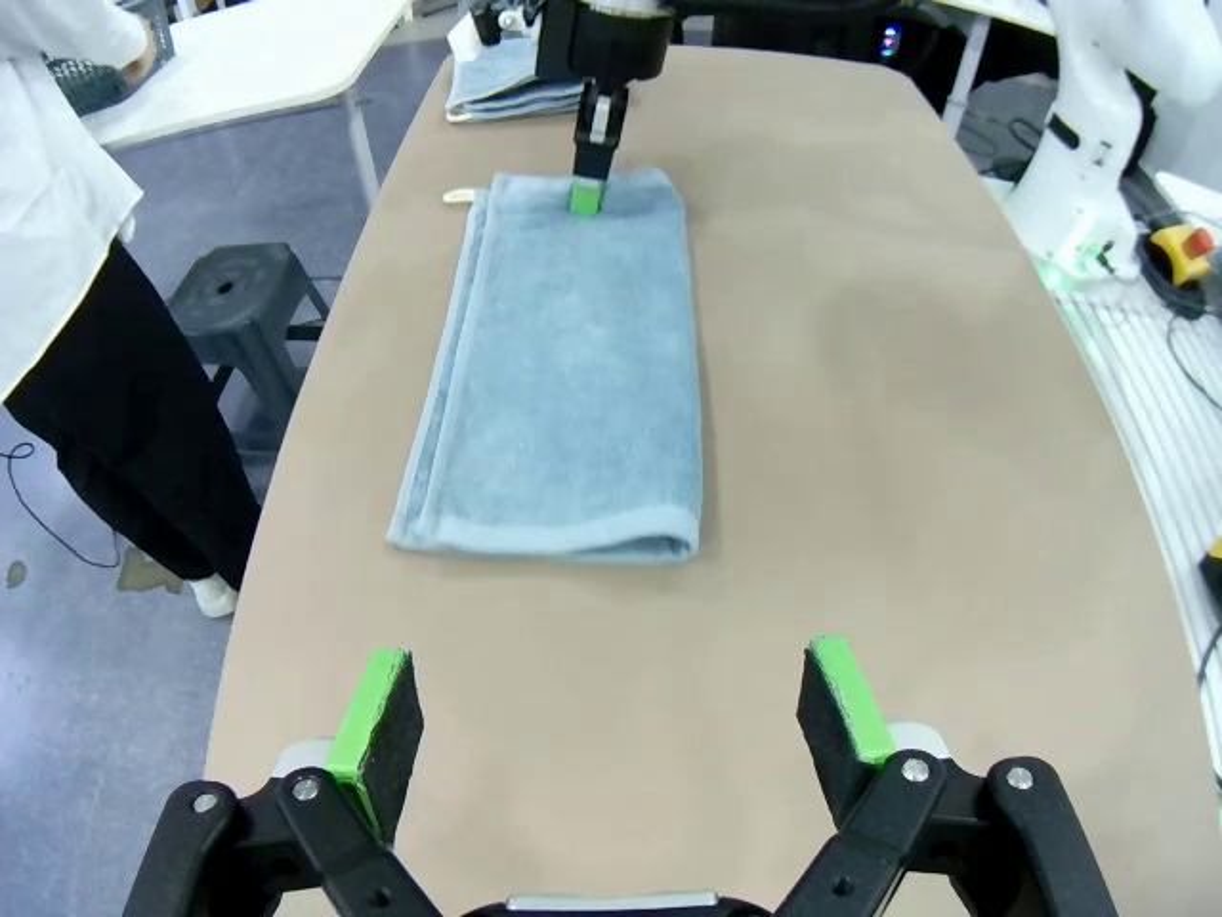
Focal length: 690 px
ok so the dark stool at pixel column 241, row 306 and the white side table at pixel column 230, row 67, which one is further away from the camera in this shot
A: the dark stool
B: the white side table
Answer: A
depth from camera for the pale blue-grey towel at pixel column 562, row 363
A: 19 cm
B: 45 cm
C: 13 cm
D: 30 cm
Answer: B
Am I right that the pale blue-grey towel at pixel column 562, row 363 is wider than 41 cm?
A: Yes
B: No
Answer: B
